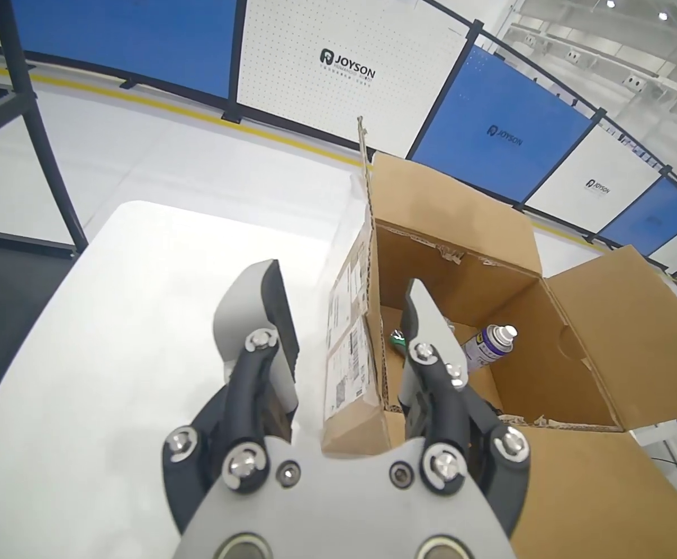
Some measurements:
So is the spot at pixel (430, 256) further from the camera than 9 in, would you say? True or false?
true
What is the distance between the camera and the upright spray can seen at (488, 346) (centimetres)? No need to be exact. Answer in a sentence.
The range from the camera to the upright spray can seen at (488, 346) is 36 cm.
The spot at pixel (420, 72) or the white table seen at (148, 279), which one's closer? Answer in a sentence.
Of the two, the white table seen at (148, 279) and the spot at pixel (420, 72), the one nearest the camera is the white table seen at (148, 279).
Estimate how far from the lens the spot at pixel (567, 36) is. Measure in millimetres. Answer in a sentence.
From the viewpoint of this photo, the spot at pixel (567, 36) is 3004 mm away.
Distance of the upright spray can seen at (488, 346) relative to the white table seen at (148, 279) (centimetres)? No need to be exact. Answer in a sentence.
Measured in 3D, the distance from the white table seen at (148, 279) to the upright spray can seen at (488, 346) is 48 cm.
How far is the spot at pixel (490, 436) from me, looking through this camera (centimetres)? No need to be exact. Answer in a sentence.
In camera coordinates, the spot at pixel (490, 436) has a depth of 7 cm.
